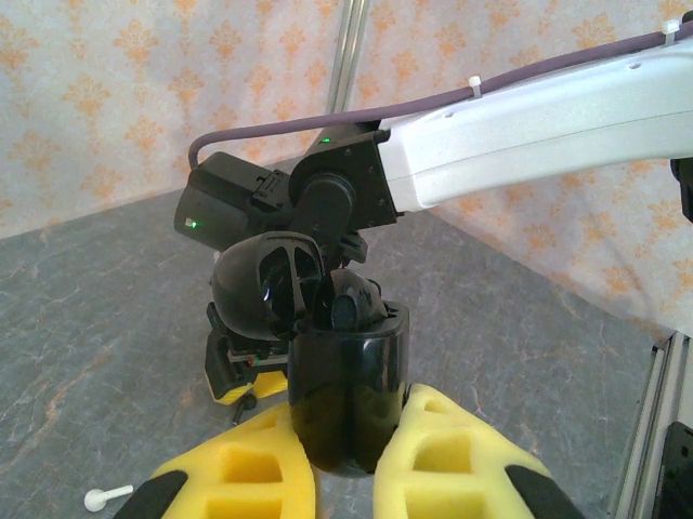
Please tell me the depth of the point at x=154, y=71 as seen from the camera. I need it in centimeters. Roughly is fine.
Roughly 59 centimeters.
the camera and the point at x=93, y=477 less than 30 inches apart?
yes
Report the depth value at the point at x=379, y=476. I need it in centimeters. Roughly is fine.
It's 6 centimeters away.
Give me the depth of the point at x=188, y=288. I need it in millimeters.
Estimated at 530 millimeters.
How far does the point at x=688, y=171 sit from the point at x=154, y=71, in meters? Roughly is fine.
0.62 meters
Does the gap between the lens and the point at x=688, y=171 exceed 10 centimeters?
yes
